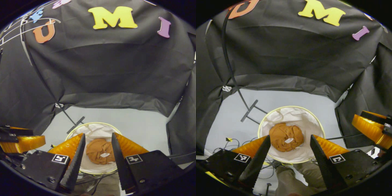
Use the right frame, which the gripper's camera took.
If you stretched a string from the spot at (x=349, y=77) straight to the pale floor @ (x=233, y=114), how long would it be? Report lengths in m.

1.317 metres

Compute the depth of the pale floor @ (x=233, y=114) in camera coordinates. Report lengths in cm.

77.7 centimetres

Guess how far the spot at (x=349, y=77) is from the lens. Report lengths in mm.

746 millimetres

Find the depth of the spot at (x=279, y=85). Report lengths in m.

1.090 metres

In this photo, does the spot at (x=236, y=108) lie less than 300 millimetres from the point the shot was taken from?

no

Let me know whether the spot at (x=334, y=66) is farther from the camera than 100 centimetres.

no

